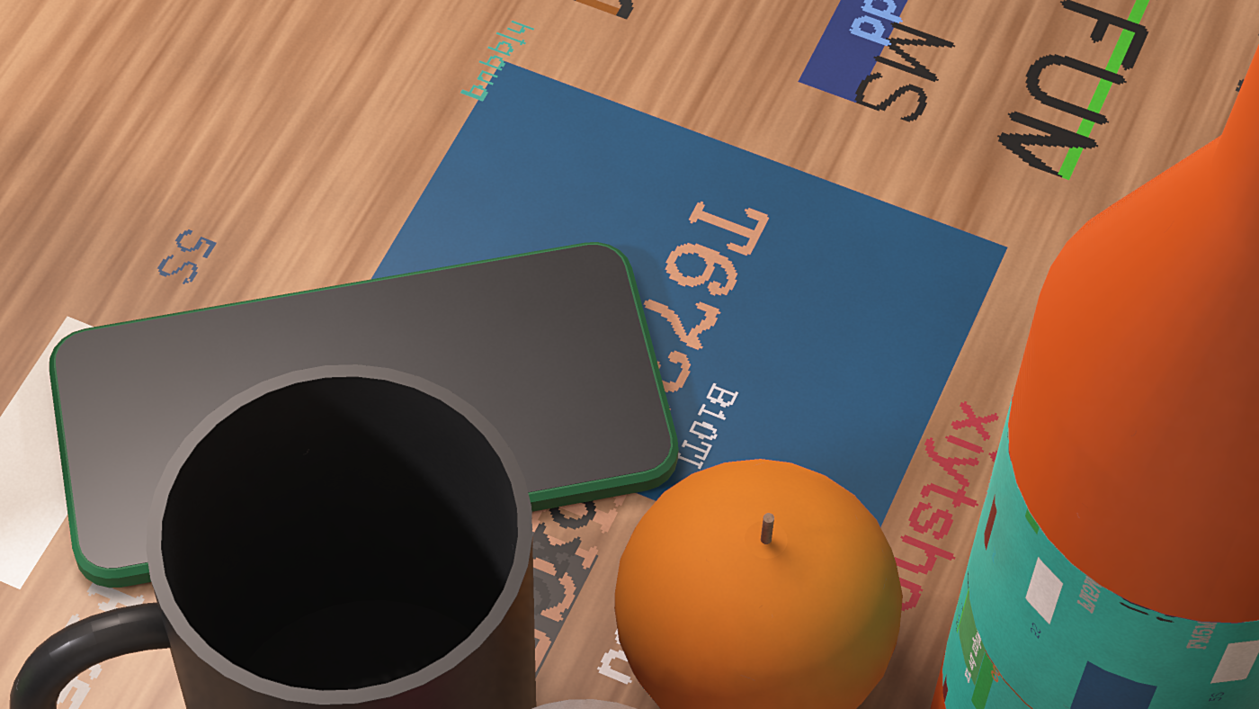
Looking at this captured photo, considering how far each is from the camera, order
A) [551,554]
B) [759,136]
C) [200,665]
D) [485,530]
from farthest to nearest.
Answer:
1. [759,136]
2. [551,554]
3. [485,530]
4. [200,665]

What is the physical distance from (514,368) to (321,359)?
50mm

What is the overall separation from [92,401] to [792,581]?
0.640 feet

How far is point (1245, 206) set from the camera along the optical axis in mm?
453

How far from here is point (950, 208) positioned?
0.749m

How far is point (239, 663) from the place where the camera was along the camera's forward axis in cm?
66.6

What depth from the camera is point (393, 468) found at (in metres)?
0.622

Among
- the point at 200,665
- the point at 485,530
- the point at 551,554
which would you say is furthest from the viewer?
the point at 551,554

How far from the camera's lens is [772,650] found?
2.030 ft

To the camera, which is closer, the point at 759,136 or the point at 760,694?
the point at 760,694

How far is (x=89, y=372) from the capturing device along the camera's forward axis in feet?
2.320

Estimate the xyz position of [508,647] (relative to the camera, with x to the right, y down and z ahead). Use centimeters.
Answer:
(-2.5, 6.1, 57.6)

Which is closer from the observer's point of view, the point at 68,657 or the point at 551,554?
the point at 68,657

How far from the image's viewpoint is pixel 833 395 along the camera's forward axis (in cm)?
71.7

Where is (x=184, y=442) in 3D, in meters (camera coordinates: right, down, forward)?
(-0.093, 0.018, 0.581)

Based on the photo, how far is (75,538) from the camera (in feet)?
2.238

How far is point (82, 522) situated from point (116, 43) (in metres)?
0.156

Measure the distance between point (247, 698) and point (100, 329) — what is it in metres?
0.184

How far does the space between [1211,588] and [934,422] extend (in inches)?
8.30

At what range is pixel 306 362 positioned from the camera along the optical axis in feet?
2.329

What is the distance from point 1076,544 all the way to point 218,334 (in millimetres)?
276

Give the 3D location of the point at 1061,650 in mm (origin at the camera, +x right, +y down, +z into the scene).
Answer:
(86, 59, 549)
